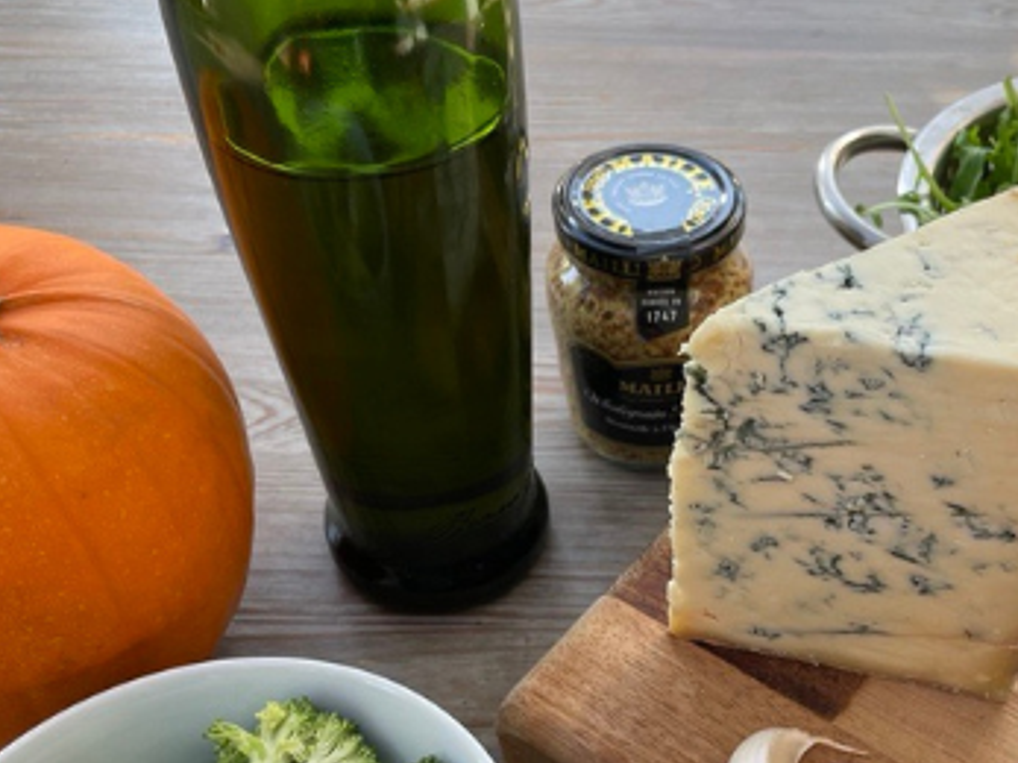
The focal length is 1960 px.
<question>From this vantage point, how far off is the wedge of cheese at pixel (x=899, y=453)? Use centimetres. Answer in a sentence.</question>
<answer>It's about 54.7 cm away.</answer>
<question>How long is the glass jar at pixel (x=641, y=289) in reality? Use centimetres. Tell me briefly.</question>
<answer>About 10.1 cm.</answer>
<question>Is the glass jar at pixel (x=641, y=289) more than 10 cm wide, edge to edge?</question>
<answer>No.</answer>
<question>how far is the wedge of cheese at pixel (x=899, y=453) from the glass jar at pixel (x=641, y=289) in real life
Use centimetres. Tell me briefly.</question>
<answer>Approximately 11.6 cm.</answer>
